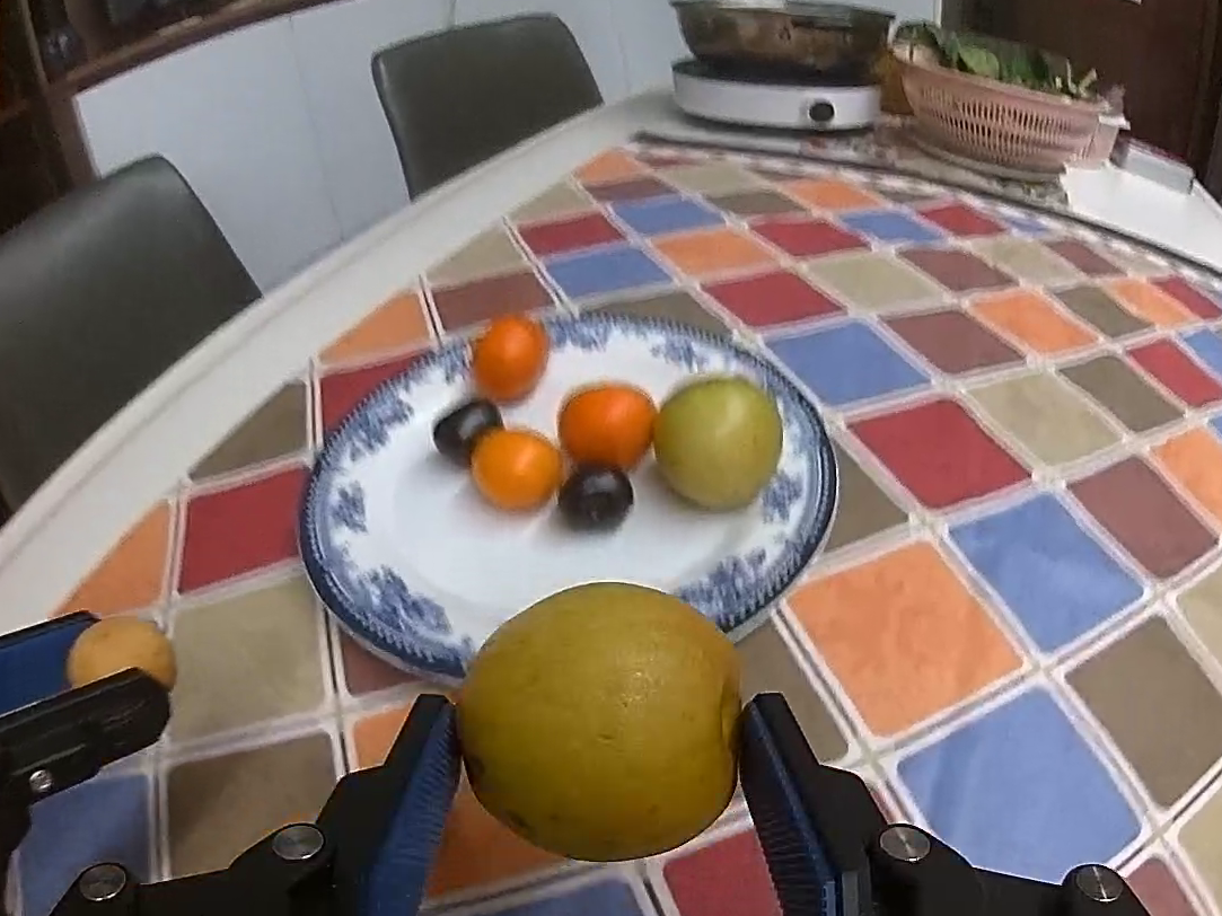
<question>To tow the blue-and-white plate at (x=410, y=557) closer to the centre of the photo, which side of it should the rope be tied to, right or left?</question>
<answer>Right.</answer>
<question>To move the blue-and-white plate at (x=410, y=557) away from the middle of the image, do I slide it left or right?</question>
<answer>Left.</answer>
